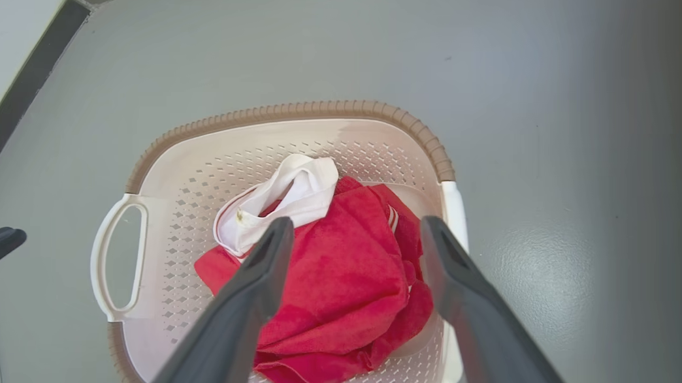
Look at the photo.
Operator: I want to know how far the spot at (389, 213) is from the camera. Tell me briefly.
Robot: 10.3 inches from the camera.
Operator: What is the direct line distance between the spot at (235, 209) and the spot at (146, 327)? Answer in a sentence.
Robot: My estimate is 4.8 inches.
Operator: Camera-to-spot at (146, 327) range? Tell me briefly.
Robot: 10.3 inches or so.
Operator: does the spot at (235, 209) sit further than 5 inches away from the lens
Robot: Yes
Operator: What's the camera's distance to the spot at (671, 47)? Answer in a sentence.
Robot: It's roughly 9.9 inches from the lens.
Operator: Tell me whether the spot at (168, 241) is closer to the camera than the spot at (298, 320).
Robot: No
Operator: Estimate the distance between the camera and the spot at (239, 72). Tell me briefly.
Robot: Depth: 17.7 inches.
